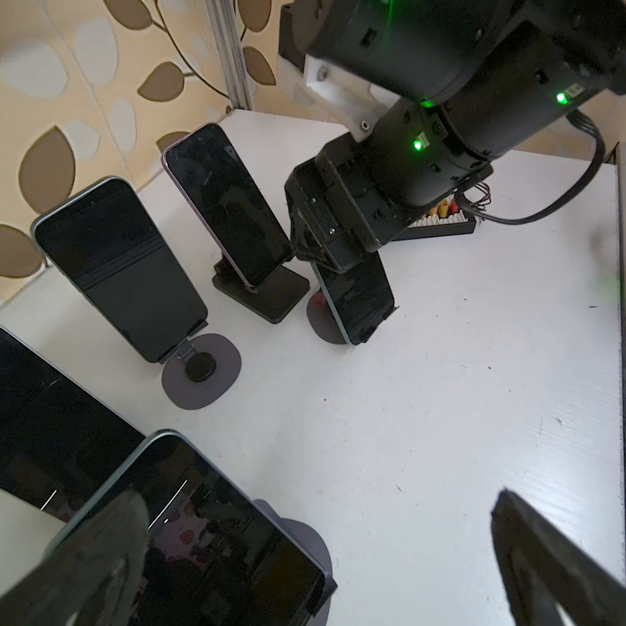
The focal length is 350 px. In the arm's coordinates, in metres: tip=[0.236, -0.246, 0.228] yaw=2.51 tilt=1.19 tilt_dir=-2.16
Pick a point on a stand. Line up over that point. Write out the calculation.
Stand: pixel (201, 370)
Spot straight below the gripper: (350, 593)
Gap right in the picture ≈ -0.146 m
Gap up in the picture ≈ 0.179 m
Picture right, in the arm's axes = (cos(yaw), sin(yaw)) = (cos(2.51), sin(2.51)) = (-0.807, 0.590)
Picture up, in the arm's axes = (-sin(yaw), cos(yaw)) = (-0.590, -0.807)
Move = gap right × picture right + gap up × picture up = -0.146 × (-0.807, 0.590) + 0.179 × (-0.590, -0.807) = (0.012, -0.231) m
Goal = tip + move = (0.236, -0.246) + (0.012, -0.231) = (0.248, -0.477) m
Length of the move = √(0.012² + (-0.231)²) = 0.231 m
Lined up before moving (within 0.02 m)? 0.231 ≥ 0.02, so no
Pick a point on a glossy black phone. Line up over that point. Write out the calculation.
Glossy black phone: pixel (201, 161)
Spot straight below the gripper: (350, 593)
Gap right in the picture ≈ -0.114 m
Gap up in the picture ≈ 0.297 m
Picture right, in the arm's axes = (cos(yaw), sin(yaw)) = (cos(2.51), sin(2.51)) = (-0.807, 0.590)
Picture up, in the arm's axes = (-sin(yaw), cos(yaw)) = (-0.590, -0.807)
Move = gap right × picture right + gap up × picture up = -0.114 × (-0.807, 0.590) + 0.297 × (-0.590, -0.807) = (-0.083, -0.307) m
Goal = tip + move = (0.236, -0.246) + (-0.083, -0.307) = (0.153, -0.553) m
Length of the move = √((-0.083)² + (-0.307)²) = 0.318 m
Lined up before moving (within 0.02 m)? 0.318 ≥ 0.02, so no
